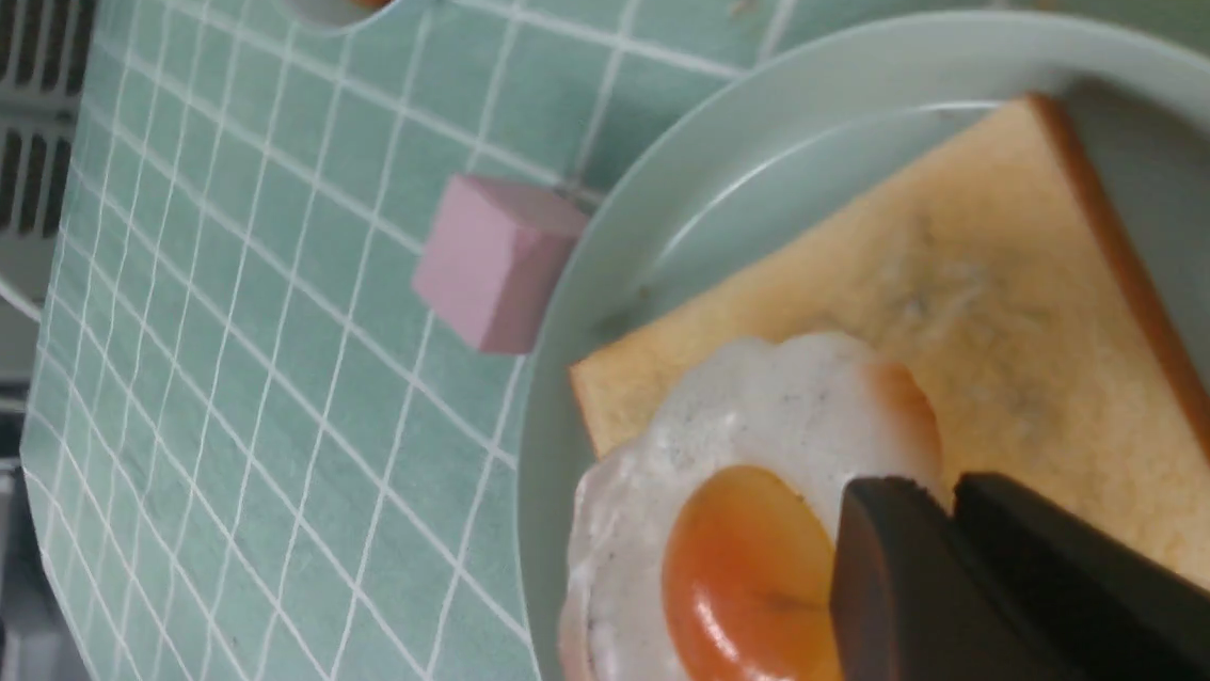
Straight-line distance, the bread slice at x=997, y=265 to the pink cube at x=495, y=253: 4.5 in.
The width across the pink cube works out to 1.4 in.
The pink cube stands 1.4 in high.
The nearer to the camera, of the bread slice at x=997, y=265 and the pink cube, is the bread slice.
